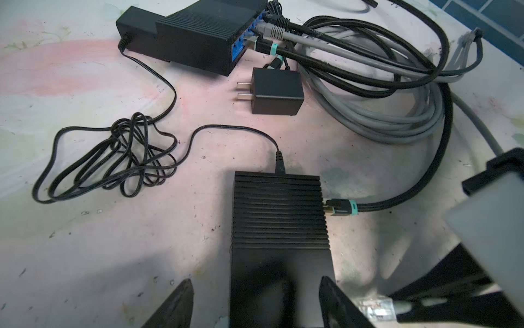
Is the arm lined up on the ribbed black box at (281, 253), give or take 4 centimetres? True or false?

true

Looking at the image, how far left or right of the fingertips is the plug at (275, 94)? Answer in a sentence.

That's 2.2 centimetres to the right.

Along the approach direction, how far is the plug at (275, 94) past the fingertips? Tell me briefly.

About 12.8 centimetres along the axis.

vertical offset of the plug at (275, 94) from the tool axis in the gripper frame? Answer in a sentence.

You'd move 7.6 centimetres up.

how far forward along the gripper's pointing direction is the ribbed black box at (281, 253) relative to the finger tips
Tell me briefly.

Looks like 2.3 centimetres.

